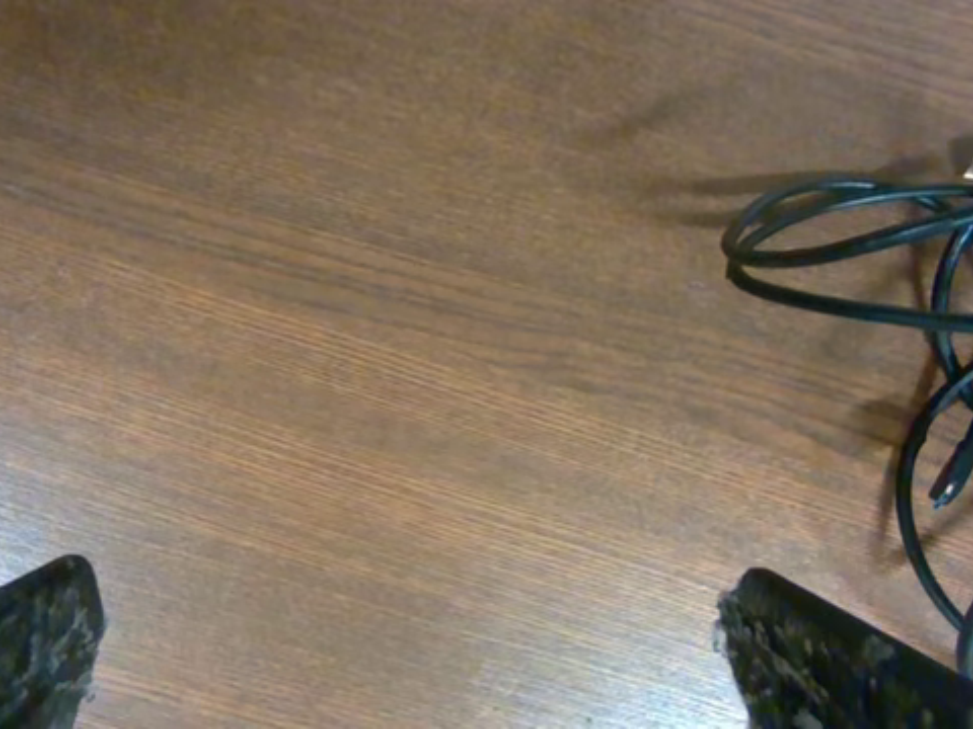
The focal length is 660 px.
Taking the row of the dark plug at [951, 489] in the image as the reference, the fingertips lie below it.
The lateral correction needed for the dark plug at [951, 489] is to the right.
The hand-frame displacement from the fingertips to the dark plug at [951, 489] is 22.7 cm to the right, 10.0 cm down and 16.0 cm forward.
